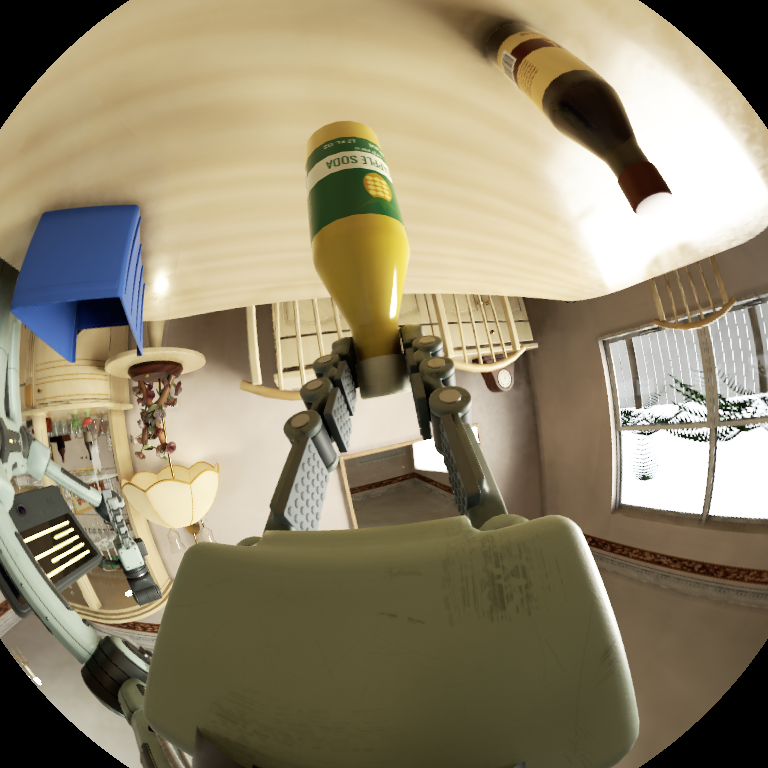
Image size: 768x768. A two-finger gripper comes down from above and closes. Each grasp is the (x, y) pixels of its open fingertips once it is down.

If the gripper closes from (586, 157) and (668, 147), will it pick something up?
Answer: Yes

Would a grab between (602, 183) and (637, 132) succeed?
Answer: Yes

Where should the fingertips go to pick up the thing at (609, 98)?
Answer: [[592, 174], [656, 137]]

